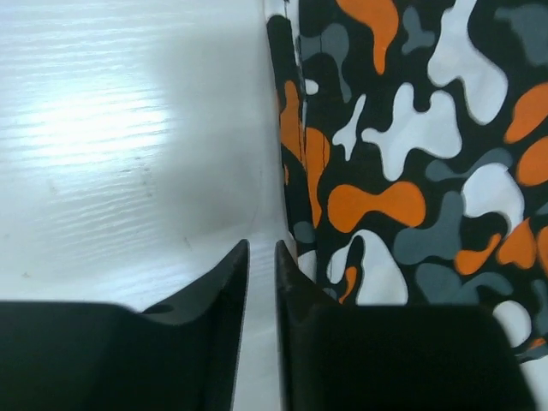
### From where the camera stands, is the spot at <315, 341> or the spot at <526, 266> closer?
the spot at <315, 341>

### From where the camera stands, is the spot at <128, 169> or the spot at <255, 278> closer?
the spot at <128, 169>

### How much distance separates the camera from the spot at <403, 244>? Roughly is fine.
19 cm

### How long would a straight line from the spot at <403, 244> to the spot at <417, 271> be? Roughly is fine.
2 cm

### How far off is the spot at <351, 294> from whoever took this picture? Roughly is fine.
19 cm

